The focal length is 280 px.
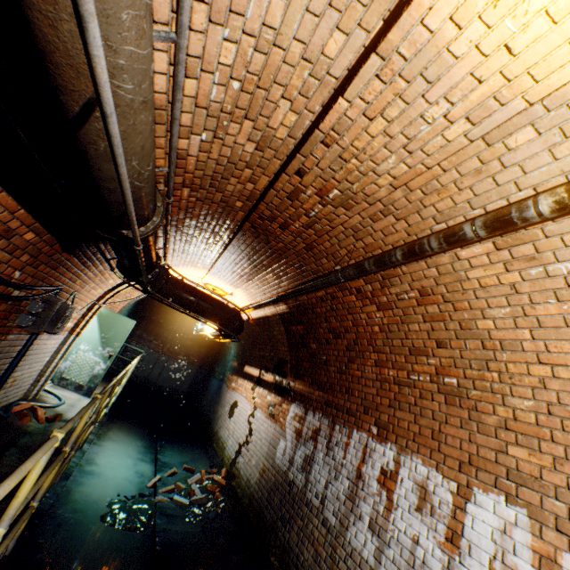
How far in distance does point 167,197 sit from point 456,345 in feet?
9.86

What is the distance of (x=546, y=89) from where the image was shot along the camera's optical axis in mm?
1404

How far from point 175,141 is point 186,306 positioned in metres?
3.78

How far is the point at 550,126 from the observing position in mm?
1593

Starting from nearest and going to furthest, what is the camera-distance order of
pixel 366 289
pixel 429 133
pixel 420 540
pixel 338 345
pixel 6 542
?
pixel 429 133
pixel 6 542
pixel 420 540
pixel 366 289
pixel 338 345

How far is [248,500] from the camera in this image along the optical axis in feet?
18.3

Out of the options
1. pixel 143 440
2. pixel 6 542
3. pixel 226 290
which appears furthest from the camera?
pixel 143 440

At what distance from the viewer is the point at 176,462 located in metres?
7.79

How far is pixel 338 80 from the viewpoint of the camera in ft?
6.05

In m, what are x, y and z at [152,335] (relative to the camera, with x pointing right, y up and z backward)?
(-6.56, -2.50, -14.14)

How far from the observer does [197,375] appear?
14.6 meters

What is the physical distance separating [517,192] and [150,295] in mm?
5179

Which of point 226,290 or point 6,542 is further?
point 226,290

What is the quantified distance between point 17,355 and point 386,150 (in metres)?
5.41

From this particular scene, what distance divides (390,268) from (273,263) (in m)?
2.07

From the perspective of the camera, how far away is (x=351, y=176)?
2393 millimetres

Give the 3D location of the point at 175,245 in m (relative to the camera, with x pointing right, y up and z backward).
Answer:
(-2.01, 0.73, -5.26)

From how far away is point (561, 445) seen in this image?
6.70 ft

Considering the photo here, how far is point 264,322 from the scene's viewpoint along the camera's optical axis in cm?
745

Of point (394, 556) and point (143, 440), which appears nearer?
point (394, 556)

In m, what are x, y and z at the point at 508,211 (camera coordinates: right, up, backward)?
(1.28, 0.42, -1.63)

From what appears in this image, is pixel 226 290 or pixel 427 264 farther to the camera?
pixel 226 290

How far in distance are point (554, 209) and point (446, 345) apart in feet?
5.72
